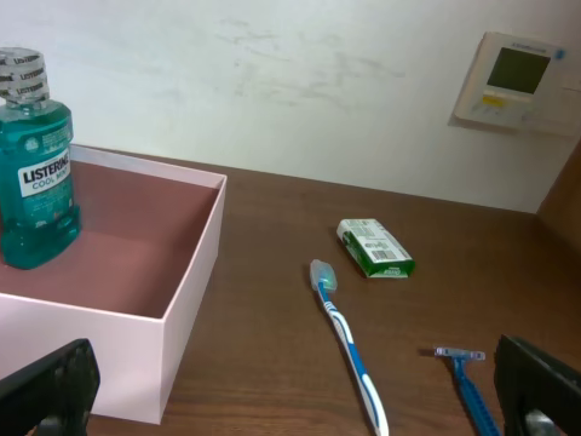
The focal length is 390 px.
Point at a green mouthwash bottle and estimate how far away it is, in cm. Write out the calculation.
Pixel: (24, 127)
Edge pixels: (17, 48), (36, 265)
Size in pixels = √((36 - 17)² + (265 - 48)²) = 218 px
Physical size ≈ 17.3 cm
Depth = focal length × physical size / size in pixels = 390 × 17.3 / 218 = 30.9 cm
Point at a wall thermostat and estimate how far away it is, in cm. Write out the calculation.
Pixel: (511, 97)
Edge pixels: (517, 128), (535, 41)
Size in pixels = √((535 - 517)² + (128 - 41)²) = 89 px
Physical size ≈ 12.7 cm
Depth = focal length × physical size / size in pixels = 390 × 12.7 / 89 = 55.7 cm
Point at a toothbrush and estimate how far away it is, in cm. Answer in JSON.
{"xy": [322, 274], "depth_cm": 39.5}
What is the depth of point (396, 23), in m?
0.535
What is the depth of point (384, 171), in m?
0.648
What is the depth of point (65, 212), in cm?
35.0
